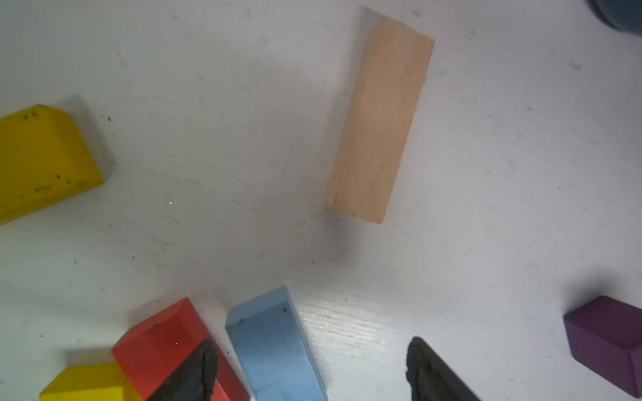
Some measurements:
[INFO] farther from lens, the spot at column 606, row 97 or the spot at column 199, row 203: The spot at column 606, row 97.
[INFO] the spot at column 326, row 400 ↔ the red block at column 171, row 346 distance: 0.072 meters.
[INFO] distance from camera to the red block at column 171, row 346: 0.103 meters.
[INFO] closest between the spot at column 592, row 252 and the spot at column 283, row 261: The spot at column 283, row 261.
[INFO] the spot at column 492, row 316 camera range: 0.144 meters.
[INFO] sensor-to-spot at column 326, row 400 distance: 0.118 meters.
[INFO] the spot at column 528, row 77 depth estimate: 0.132 meters.
